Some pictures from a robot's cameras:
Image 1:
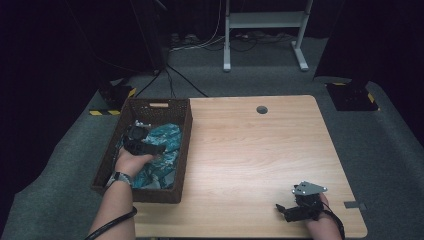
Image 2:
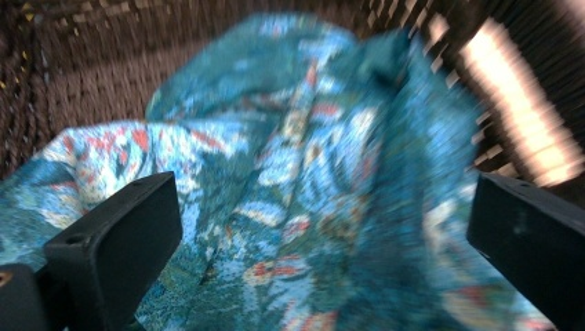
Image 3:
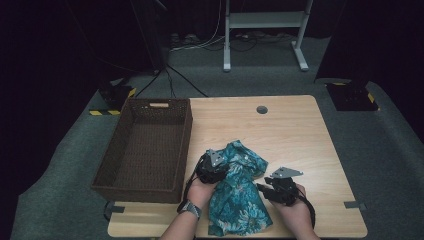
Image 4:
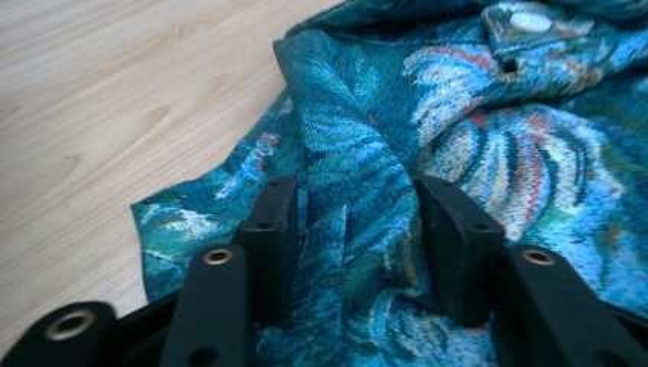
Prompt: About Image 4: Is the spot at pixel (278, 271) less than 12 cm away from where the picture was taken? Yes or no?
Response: yes

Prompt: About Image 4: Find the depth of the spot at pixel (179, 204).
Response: ~13.3 cm

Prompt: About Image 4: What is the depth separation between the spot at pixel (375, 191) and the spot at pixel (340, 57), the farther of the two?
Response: ~5.8 cm

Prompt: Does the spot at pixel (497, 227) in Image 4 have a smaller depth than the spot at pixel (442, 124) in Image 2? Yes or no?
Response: yes

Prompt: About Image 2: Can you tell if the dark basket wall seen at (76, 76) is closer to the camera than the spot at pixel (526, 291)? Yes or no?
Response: no

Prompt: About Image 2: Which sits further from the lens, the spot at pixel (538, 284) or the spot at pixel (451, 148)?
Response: the spot at pixel (451, 148)

